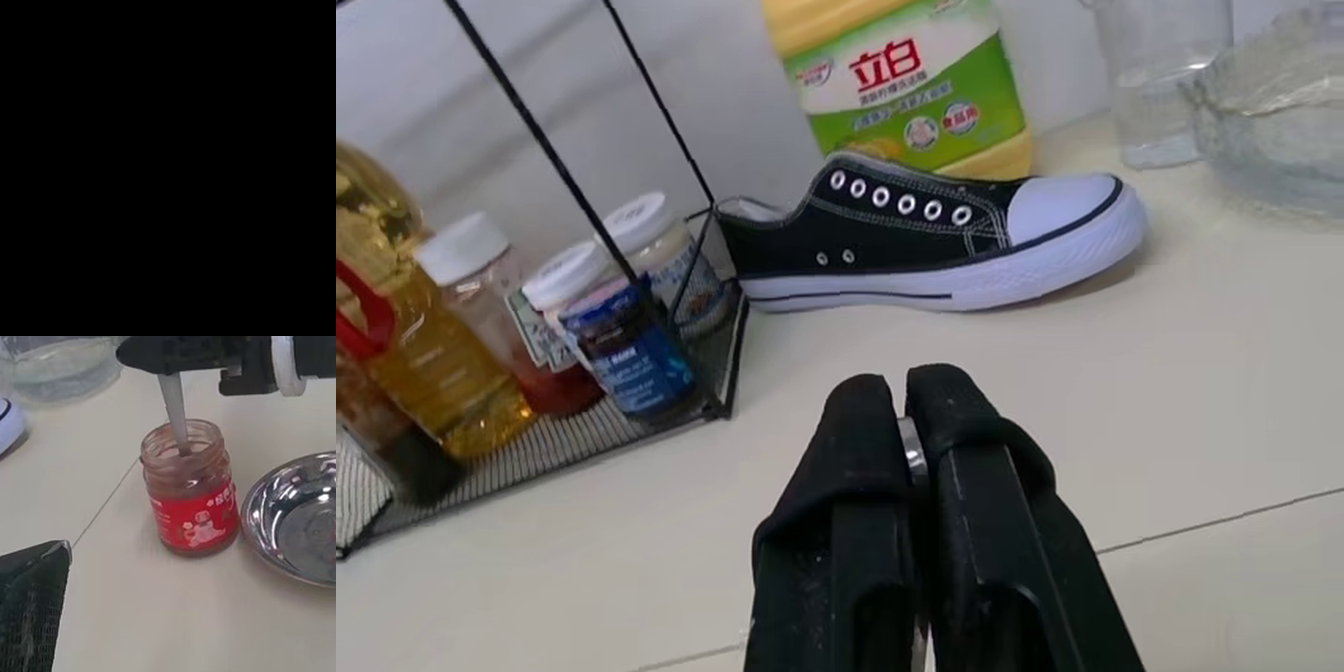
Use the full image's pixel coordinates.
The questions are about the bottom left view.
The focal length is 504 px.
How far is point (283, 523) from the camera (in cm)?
36.0
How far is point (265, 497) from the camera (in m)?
0.37
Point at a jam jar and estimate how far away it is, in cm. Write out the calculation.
Position in the image: (190, 487)
Edges: (180, 443), (206, 554)
Span in pixels = √((206 − 180)² + (554 − 443)²) = 114 px
Actual span ≈ 8.1 cm
Distance from the camera = focal length × actual span / span in pixels = 504 × 8.1 / 114 = 35.8 cm
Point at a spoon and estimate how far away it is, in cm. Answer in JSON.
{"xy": [175, 415], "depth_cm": 32.2}
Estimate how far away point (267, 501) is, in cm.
36.9
